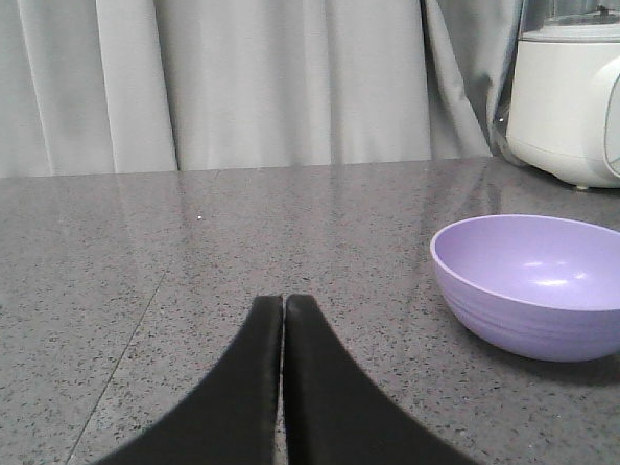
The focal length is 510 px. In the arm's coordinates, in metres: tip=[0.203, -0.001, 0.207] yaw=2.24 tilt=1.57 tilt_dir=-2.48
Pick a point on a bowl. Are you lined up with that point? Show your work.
Bowl: at (531, 283)
Where the gripper would land if it went straight down: below the picture
Gap right in the picture ≈ 0.178 m
Gap up in the picture ≈ 0.215 m
Picture right, in the arm's axes = (cos(yaw), sin(yaw)) = (cos(2.24), sin(2.24)) = (-0.620, 0.784)
Picture up, in the arm's axes = (-sin(yaw), cos(yaw)) = (-0.784, -0.620)
Move = gap right × picture right + gap up × picture up = 0.178 × (-0.620, 0.784) + 0.215 × (-0.784, -0.620) = (-0.279, 0.006) m
Target = tip + move = (0.203, -0.001) + (-0.279, 0.006) = (-0.076, 0.005) m
Length of the move = √((-0.279)² + 0.006²) = 0.279 m
Lined up (within 0.02 m)? 0.279 ≥ 0.02, so no
